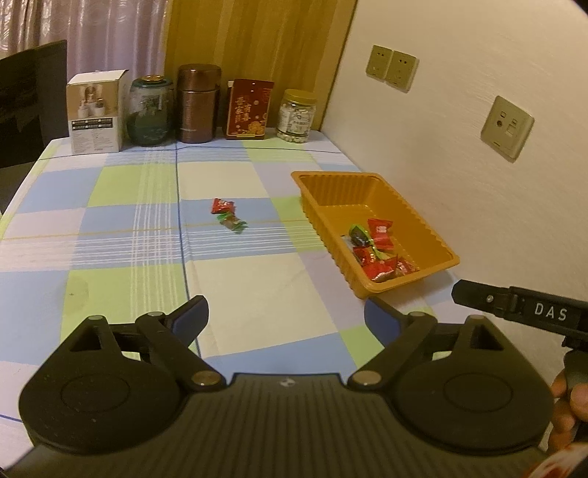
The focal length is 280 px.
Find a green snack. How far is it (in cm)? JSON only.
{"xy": [232, 223], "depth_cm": 43.1}
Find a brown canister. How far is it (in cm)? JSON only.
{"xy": [199, 103], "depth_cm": 58.0}
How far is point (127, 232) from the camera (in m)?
0.381
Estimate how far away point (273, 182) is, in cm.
56.8
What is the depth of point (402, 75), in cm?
51.1
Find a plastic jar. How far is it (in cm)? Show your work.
Location: (297, 116)
Edge pixels: (278, 111), (312, 120)
Size in pixels = √((312 − 278)² + (120 − 111)²) = 35 px
Real size ≈ 9.5 cm
Distance = focal length × real size ÷ size in pixels = 280 × 9.5 ÷ 35 = 76.0 cm
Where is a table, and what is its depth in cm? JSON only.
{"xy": [257, 294], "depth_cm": 35.3}
